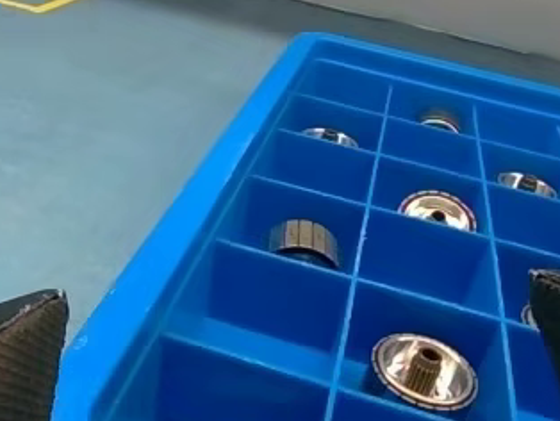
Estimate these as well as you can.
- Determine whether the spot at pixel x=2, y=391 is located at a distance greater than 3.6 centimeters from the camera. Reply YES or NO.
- YES
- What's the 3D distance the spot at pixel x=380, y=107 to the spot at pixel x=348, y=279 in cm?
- 21.7 centimeters
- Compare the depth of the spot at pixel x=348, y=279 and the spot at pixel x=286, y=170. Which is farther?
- the spot at pixel x=286, y=170
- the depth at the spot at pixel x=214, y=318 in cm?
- 26.2 centimeters
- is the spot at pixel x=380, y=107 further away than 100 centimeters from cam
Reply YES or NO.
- NO
